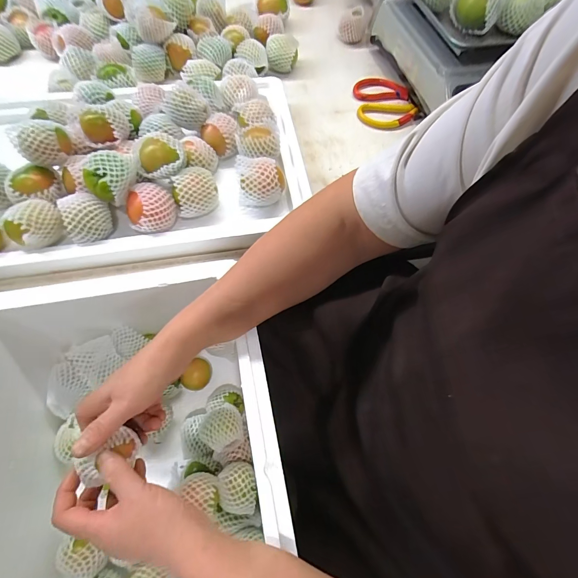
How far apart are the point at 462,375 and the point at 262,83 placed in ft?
1.755

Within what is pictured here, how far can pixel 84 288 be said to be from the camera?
39.0 cm

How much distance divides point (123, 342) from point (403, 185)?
425 millimetres

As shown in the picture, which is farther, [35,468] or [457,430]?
[35,468]

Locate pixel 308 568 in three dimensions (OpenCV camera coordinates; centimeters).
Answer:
(1.7, 23.8, 28.1)

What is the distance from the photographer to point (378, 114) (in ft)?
1.908

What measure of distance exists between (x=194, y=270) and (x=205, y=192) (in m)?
0.102

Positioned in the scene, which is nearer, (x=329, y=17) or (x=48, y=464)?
(x=48, y=464)

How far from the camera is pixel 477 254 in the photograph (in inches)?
8.64

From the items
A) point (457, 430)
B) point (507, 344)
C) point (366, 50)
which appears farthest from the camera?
point (366, 50)

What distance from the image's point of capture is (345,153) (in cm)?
55.1

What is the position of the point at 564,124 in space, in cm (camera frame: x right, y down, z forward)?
(15.1, -9.1, 18.1)

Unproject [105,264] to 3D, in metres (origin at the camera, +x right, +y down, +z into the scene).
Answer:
(-0.235, -0.031, 0.424)

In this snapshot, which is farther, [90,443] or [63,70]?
[63,70]

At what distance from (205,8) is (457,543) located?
82.4 centimetres

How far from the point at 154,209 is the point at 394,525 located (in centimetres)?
46.9

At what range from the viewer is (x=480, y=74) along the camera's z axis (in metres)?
0.503

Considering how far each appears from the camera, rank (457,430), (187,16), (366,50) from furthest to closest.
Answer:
1. (366,50)
2. (187,16)
3. (457,430)

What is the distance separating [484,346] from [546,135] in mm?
125

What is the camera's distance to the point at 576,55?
0.588 ft

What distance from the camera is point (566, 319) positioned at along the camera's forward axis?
0.161m

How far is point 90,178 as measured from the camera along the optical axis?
15.71 inches

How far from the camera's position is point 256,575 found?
0.855 feet
